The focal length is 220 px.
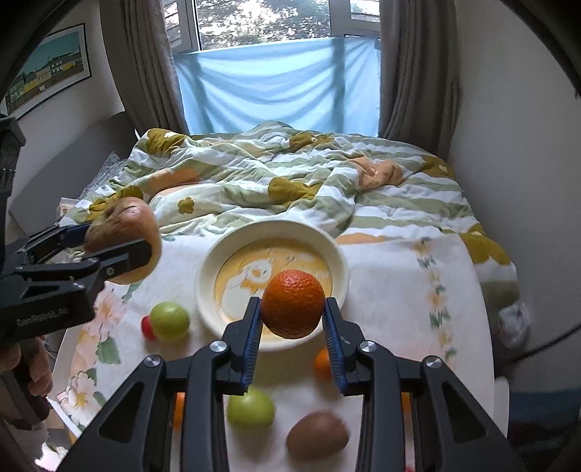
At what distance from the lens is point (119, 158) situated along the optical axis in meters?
1.089

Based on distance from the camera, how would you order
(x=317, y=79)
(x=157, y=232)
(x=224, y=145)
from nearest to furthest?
1. (x=157, y=232)
2. (x=224, y=145)
3. (x=317, y=79)

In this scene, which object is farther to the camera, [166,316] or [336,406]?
[166,316]

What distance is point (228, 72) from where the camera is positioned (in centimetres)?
106.2

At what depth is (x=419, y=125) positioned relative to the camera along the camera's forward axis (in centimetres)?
101.1

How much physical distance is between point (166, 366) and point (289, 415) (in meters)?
0.187

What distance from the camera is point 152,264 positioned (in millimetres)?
142

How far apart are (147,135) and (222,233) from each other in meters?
0.806

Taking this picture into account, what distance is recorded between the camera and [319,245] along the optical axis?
323 mm

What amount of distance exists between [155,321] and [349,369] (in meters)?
0.244

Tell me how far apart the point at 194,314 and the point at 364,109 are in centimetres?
145.4

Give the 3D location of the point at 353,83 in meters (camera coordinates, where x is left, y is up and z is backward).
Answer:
(-0.379, 1.008, -1.051)

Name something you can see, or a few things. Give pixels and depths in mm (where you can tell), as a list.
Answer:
- striped flowered quilt (272, 171)
- wall (516, 182)
- small orange mandarin (292, 303): 104 mm
- floral cloth (399, 291): 282 mm
- bowl (218, 265): 317 mm
- kiwi (317, 435): 148 mm

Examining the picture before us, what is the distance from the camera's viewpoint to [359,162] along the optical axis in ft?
2.585

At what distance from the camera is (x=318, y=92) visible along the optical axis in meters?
1.128

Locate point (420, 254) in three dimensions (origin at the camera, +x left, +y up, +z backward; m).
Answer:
(-0.213, -0.010, -0.323)

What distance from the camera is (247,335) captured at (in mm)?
88

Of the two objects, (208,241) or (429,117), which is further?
(429,117)
